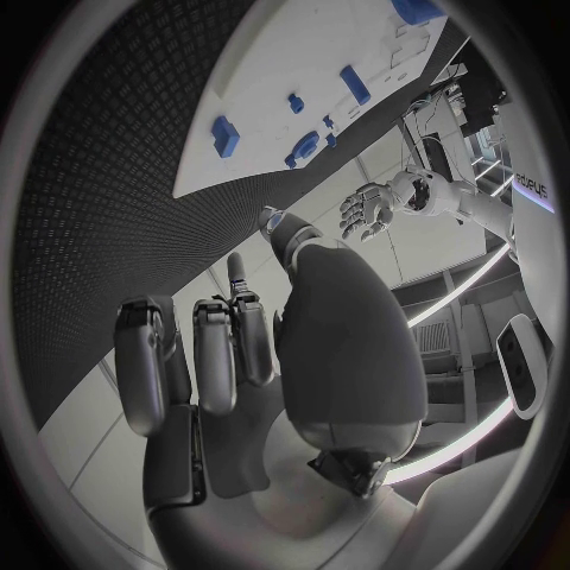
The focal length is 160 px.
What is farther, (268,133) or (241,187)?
(241,187)

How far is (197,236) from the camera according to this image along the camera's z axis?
1.154 ft

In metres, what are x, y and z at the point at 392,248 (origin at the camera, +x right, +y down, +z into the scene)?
(1.085, -0.275, 1.310)

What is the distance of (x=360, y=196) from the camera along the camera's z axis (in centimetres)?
38.1

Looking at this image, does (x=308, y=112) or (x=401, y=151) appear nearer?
(x=308, y=112)

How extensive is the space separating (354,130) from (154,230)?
61.2cm

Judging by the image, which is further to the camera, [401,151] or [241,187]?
[401,151]

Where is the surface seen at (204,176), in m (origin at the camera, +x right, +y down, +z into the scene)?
(-0.097, -0.113, 0.179)

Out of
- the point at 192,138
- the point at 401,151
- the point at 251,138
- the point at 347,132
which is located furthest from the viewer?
the point at 401,151

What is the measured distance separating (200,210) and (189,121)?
0.173 meters

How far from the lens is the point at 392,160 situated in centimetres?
101.3

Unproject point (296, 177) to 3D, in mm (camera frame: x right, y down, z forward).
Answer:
(60, -308, 530)

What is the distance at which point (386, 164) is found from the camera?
1053mm

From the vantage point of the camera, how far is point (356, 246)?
1.386 meters

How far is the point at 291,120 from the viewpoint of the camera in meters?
0.181

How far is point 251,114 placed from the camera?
0.130 m

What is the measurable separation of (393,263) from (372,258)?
0.770 feet

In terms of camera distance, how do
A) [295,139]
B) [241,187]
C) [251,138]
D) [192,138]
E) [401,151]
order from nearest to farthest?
[192,138] < [251,138] < [295,139] < [241,187] < [401,151]

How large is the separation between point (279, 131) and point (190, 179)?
5.29 inches

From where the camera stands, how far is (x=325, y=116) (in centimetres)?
21.7

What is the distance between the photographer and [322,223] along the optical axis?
4.845 ft

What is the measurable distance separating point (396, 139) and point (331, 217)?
2.770ft

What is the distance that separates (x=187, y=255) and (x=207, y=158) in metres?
0.306
